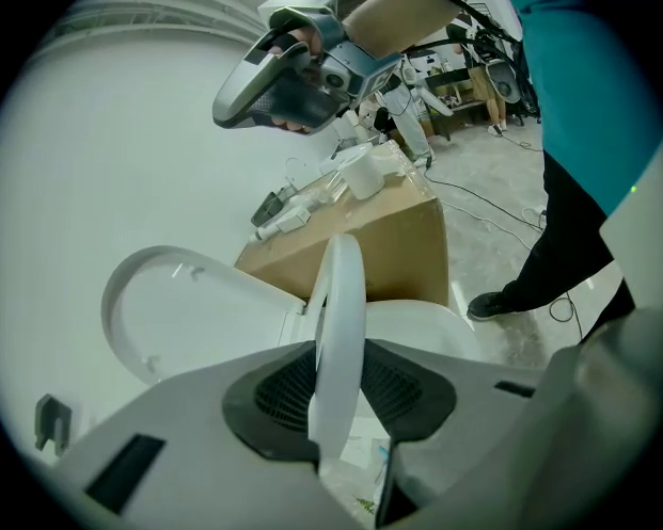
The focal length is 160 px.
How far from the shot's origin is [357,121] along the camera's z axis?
2.901 m

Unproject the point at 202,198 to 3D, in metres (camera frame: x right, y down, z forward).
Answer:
(-0.608, -0.309, 0.609)

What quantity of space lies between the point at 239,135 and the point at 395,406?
1413 millimetres

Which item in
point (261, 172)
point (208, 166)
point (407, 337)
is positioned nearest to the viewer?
point (407, 337)

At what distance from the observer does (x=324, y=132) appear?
7.901ft

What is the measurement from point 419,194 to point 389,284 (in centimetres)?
26.1

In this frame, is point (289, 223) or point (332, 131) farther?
point (332, 131)

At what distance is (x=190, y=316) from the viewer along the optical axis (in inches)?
12.70

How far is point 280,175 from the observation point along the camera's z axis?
1122mm

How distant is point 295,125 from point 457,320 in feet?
1.507

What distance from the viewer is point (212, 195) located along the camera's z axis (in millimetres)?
658

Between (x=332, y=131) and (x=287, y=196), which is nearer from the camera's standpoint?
(x=287, y=196)

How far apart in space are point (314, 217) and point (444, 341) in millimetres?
521

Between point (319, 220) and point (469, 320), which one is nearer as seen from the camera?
point (319, 220)

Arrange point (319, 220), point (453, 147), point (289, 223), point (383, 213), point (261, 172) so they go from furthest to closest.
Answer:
point (453, 147), point (261, 172), point (289, 223), point (319, 220), point (383, 213)

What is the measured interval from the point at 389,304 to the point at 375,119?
307.9 centimetres

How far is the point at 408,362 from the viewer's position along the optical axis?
0.204 ft

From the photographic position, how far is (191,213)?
56.0 centimetres

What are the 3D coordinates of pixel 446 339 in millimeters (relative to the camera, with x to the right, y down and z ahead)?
(262, 172, 302)

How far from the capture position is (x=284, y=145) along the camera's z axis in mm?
1277

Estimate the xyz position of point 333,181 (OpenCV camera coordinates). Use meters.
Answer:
(0.007, -0.286, 0.516)

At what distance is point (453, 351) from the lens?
0.912 ft

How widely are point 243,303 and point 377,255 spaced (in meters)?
0.403
